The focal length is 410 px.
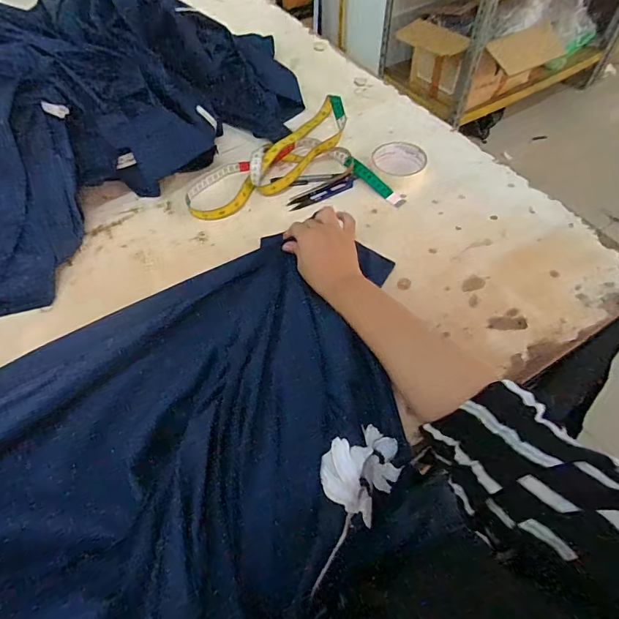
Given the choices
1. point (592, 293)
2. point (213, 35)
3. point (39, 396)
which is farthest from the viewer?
point (213, 35)

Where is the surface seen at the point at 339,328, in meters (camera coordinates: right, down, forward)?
(0.033, 0.021, 0.454)

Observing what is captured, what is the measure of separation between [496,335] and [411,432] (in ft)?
0.509

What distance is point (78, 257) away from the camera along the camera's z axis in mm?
568

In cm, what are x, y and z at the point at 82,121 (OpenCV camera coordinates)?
(-30.8, -25.5, 55.8)

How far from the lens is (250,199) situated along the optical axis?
606mm

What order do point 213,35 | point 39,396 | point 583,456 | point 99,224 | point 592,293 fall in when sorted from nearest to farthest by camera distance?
point 583,456
point 39,396
point 592,293
point 99,224
point 213,35

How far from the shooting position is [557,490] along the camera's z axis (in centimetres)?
27.4

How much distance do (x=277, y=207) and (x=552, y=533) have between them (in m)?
0.489

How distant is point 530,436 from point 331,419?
0.554 ft

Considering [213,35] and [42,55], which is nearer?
[42,55]

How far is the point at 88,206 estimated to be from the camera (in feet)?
2.082

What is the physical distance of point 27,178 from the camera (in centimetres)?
53.3

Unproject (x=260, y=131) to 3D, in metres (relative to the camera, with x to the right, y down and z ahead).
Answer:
(-0.084, -0.304, 0.703)

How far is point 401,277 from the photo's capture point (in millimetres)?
521

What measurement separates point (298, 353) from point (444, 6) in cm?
164.6

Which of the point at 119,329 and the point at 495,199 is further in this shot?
the point at 495,199

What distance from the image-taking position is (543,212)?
1.880ft

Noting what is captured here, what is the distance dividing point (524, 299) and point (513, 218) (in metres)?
0.134

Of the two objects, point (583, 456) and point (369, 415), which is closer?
point (583, 456)

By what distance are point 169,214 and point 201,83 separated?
0.843 feet

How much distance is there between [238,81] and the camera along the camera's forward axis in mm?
720

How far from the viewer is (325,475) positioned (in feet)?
1.217
